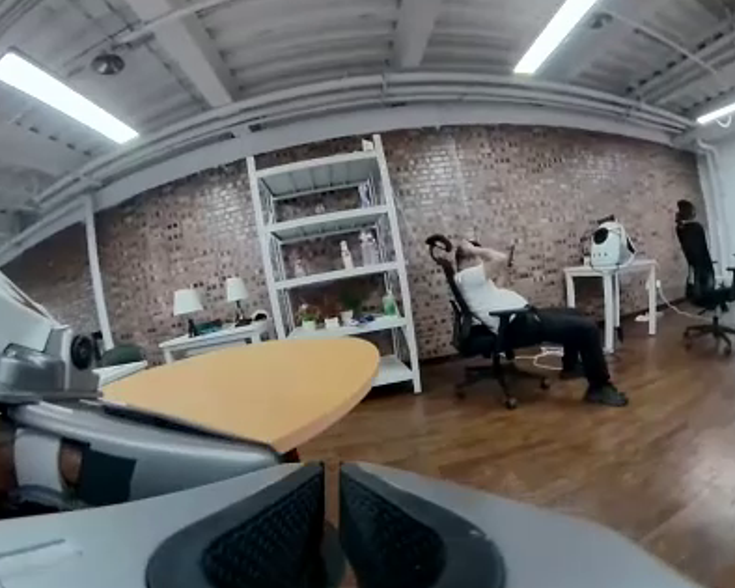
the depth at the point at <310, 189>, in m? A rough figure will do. 2.50 meters
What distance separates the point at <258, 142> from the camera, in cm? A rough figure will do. 250 centimeters
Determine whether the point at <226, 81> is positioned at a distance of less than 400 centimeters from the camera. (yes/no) yes
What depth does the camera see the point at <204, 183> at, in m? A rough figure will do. 2.50 meters
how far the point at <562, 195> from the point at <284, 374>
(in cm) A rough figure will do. 342 centimeters
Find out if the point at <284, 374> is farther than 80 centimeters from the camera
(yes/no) no
